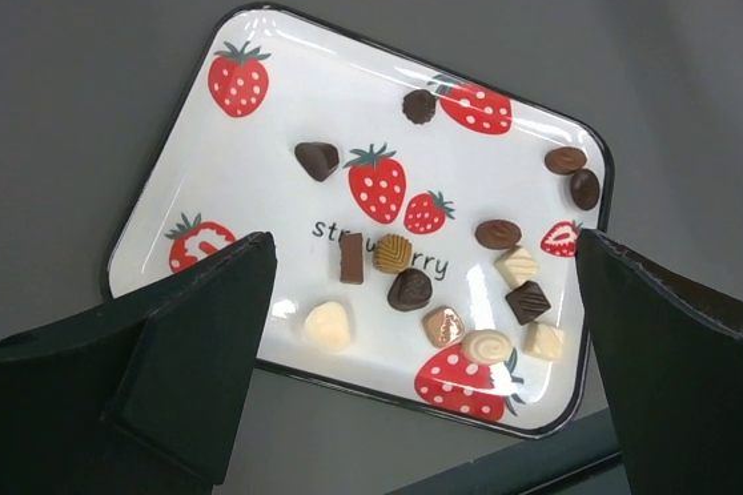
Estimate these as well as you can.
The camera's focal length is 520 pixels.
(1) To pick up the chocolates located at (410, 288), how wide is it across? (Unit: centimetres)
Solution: 3 cm
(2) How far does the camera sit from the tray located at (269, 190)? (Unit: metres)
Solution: 0.39 m
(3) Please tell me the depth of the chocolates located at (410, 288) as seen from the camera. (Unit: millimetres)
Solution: 380 mm
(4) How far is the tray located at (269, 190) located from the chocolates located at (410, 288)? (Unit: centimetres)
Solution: 13 cm
